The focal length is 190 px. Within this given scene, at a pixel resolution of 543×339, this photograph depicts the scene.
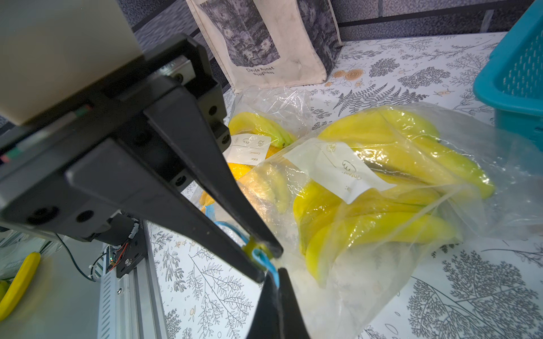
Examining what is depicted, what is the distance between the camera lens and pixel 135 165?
71mm

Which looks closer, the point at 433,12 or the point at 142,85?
the point at 142,85

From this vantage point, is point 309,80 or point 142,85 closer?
point 142,85

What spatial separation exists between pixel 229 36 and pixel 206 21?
0.304ft

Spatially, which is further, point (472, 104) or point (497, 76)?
point (472, 104)

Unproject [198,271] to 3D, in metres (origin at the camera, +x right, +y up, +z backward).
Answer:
(-0.126, -0.158, -0.320)

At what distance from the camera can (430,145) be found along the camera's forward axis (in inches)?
7.81

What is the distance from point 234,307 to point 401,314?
0.200 m

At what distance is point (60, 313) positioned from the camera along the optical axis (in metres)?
0.412

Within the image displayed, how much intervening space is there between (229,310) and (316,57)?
0.489 metres

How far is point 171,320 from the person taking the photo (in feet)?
0.952

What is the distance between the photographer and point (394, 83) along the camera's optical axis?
368 mm

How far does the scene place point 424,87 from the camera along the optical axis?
0.332 meters

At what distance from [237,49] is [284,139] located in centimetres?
30.3

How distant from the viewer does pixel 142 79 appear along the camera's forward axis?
0.268 ft

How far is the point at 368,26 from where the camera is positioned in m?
0.508

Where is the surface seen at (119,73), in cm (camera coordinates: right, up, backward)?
(-6.2, 3.7, -7.6)

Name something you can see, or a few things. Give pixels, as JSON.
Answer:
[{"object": "zip-top bag", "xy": [505, 187]}, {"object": "banana", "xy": [379, 232]}]
